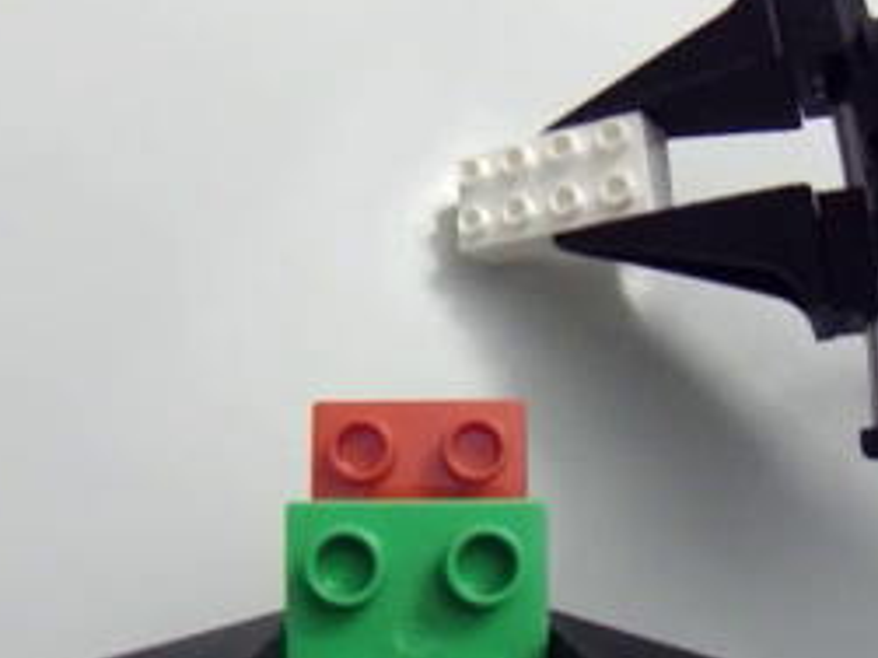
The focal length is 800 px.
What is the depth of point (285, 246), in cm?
24.3
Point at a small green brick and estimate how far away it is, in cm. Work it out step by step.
Position in the image: (414, 575)
Edge pixels: (288, 630), (547, 630)
Apparent span = 547 - 288 = 259 px
Actual span: about 3.2 cm
Depth = focal length * actual span / apparent span = 800 * 3.2 / 259 = 9.9 cm
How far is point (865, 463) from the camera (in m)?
0.260
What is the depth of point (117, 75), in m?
0.250
